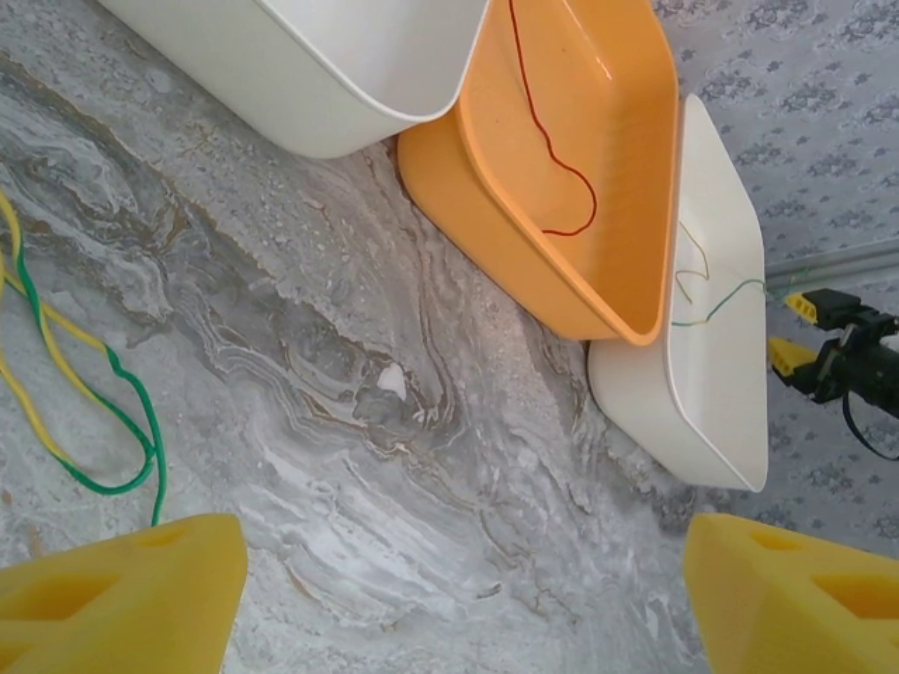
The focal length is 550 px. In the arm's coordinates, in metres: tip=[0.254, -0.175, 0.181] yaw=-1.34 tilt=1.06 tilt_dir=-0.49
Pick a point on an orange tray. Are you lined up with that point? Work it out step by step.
Orange tray: at (479, 172)
Going straight down, the gripper lands at: (117, 513)
Error right in the image ≈ 0.119 m
Error up in the image ≈ 0.164 m
Image right, in the arm's axes = (cos(yaw), sin(yaw)) = (cos(-1.34), sin(-1.34)) = (0.229, -0.973)
Image up, in the arm's axes = (-sin(yaw), cos(yaw)) = (0.973, 0.229)
Move = error right · image right + error up · image up = 0.119 · (0.229, -0.973) + 0.164 · (0.973, 0.229) = (0.187, -0.078) m
Target = tip + move = (0.254, -0.175) + (0.187, -0.078) = (0.441, -0.253) m
Distance to move = √(0.187² + (-0.078)²) = 0.203 m
Lined up (within 0.02 m)? 0.203 ≥ 0.02, so no
